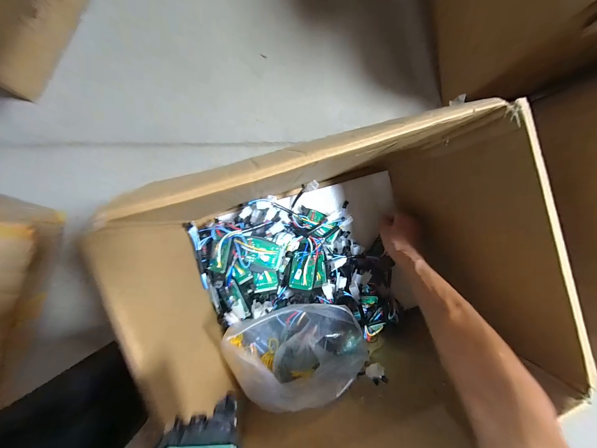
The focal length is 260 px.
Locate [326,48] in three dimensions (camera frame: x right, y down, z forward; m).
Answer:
(0.080, -0.505, 0.743)

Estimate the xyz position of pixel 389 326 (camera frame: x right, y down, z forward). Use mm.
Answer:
(215, 242, 609)

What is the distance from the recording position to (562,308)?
13.31 inches

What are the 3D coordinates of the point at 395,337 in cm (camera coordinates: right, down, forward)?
(22.4, 26.4, 59.9)

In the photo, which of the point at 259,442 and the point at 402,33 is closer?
the point at 259,442

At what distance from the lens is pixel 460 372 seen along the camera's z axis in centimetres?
32.4

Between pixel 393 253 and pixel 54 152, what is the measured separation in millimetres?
873

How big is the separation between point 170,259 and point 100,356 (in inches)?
6.28

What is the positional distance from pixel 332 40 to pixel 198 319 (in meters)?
0.794

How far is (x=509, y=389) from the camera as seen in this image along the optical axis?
0.904 ft

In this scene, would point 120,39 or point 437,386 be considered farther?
point 120,39

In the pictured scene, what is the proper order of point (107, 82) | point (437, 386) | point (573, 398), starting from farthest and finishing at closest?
point (107, 82)
point (437, 386)
point (573, 398)

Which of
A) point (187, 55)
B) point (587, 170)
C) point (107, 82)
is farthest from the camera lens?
point (187, 55)

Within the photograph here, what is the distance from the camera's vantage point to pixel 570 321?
33.3cm

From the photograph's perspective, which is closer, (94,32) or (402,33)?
(94,32)

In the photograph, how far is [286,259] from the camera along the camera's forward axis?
1.882 ft

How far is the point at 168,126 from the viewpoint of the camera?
32.08 inches

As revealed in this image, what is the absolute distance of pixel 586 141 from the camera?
473mm

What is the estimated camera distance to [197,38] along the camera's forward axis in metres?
0.717

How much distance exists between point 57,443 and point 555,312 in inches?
24.74

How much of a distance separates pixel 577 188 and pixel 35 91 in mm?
1138

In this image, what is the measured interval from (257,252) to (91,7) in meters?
0.660

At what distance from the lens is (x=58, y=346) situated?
61.0 centimetres
